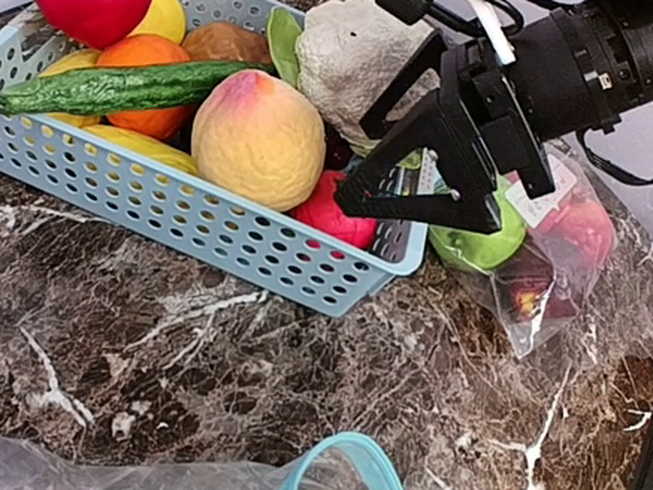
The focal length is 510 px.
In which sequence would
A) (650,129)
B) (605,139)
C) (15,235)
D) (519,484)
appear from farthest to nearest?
(605,139) → (650,129) → (519,484) → (15,235)

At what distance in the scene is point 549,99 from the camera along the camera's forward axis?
211 millimetres

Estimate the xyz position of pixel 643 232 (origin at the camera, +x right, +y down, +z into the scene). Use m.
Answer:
(0.419, -0.023, 0.592)

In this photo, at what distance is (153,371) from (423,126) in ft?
0.651

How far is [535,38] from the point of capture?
211mm

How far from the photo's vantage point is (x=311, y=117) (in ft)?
0.866

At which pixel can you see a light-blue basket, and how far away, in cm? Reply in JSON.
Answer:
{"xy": [156, 208], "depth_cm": 28.9}

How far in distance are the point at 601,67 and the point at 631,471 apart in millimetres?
364

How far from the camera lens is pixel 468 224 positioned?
0.228 m

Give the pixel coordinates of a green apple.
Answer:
[480, 242]

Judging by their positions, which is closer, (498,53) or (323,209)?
(498,53)

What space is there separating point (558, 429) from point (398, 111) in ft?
0.902

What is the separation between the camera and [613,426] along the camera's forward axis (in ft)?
1.292

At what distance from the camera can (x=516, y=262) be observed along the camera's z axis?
14.14 inches

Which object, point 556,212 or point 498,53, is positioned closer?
point 498,53

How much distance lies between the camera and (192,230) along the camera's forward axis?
297mm

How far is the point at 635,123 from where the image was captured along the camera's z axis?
0.608 metres

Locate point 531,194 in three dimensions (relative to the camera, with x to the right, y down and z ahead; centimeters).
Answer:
(9.4, -2.4, 22.3)

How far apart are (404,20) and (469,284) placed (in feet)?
0.770
